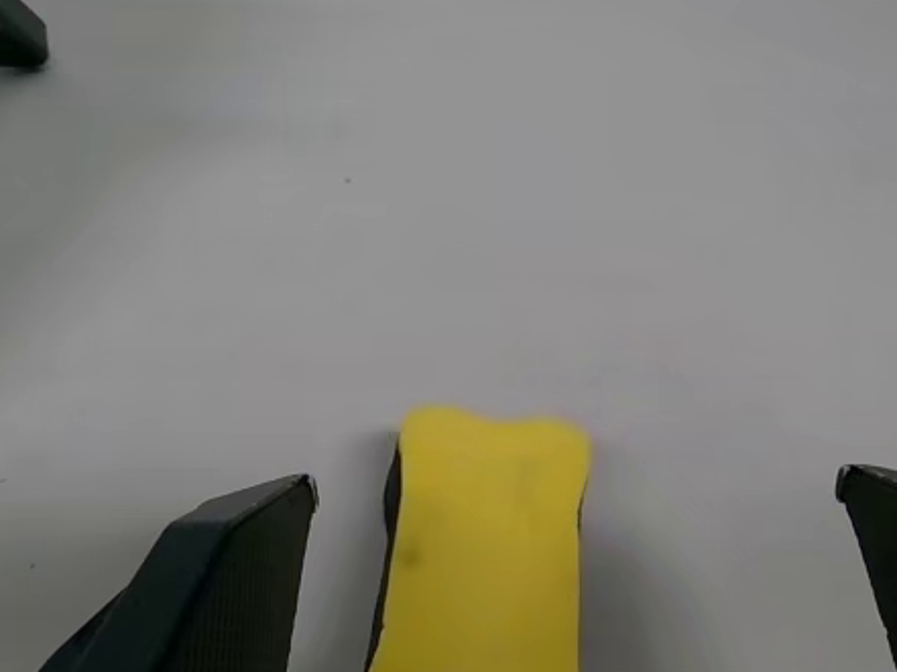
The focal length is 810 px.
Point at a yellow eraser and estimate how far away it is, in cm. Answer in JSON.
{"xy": [472, 613], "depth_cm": 12.0}
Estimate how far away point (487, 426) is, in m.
0.142
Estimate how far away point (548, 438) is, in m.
0.141
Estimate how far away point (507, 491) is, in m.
0.134
